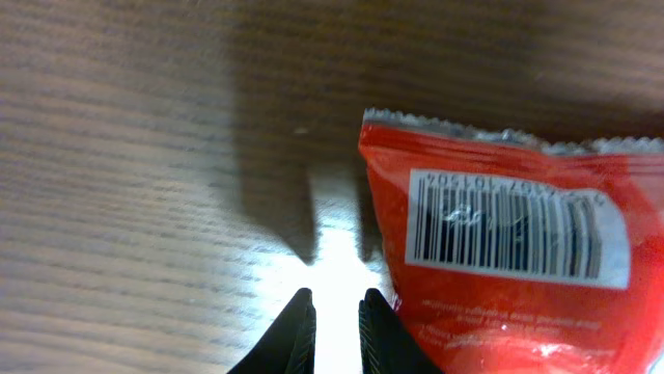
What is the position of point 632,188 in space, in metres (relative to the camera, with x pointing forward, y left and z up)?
(0.083, -0.074, 0.000)

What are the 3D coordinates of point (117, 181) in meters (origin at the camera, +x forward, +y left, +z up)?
(0.095, 0.062, 0.002)

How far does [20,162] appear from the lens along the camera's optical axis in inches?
3.66

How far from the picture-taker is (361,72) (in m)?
0.08

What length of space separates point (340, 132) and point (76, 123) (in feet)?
0.23

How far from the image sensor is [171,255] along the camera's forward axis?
0.343 ft

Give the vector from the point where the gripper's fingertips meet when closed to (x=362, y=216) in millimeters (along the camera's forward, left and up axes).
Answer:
(4, -9, 25)

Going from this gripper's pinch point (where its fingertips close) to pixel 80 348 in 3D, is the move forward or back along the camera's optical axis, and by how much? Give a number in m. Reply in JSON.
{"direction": "forward", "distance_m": 0.025}

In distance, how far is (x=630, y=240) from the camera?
80 mm

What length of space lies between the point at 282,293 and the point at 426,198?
0.06m

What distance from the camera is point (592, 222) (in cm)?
8.0

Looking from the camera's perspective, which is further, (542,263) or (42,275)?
(42,275)

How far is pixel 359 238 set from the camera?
0.336ft

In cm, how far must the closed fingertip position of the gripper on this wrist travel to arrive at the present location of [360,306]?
0.8

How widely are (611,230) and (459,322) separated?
43mm

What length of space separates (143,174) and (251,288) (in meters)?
0.05

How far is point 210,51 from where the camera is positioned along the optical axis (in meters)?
0.08

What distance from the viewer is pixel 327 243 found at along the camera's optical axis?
4.06 inches

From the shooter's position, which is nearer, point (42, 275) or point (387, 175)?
point (387, 175)

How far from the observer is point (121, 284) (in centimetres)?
10.9

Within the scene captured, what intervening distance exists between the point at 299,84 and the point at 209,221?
48 millimetres

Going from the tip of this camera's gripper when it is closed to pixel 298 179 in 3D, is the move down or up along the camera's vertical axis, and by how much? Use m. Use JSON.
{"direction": "up", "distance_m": 0.036}

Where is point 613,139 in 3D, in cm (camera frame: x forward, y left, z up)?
(8.9, -7.5, 1.3)

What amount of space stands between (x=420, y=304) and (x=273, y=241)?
0.05 meters

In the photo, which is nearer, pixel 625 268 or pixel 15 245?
pixel 625 268
